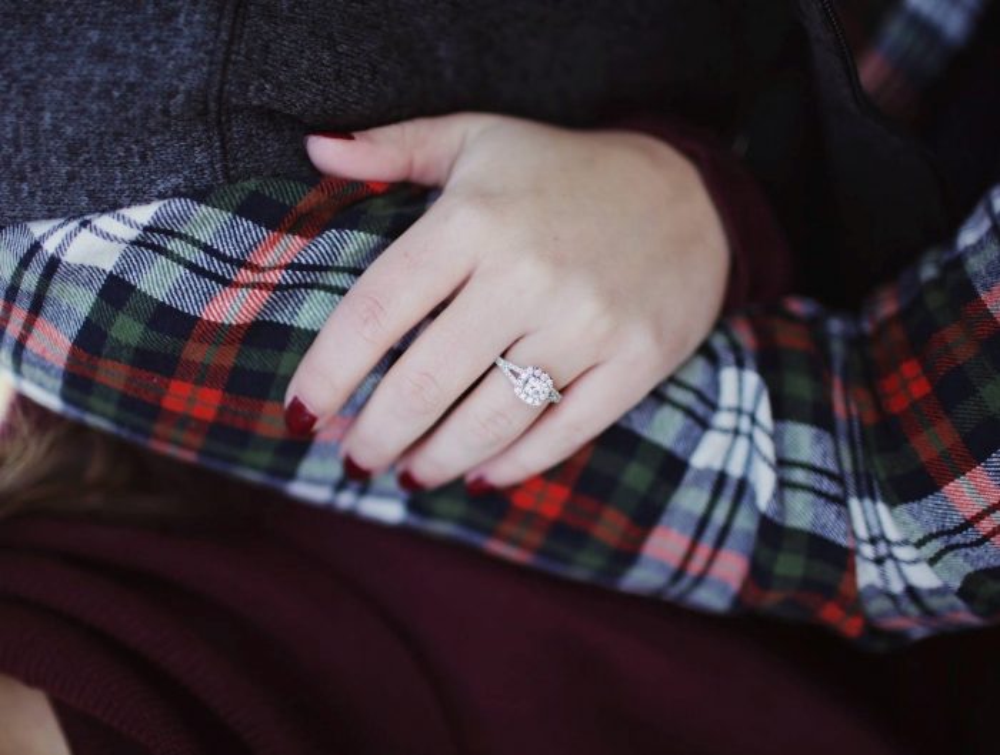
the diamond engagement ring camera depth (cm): 35.3
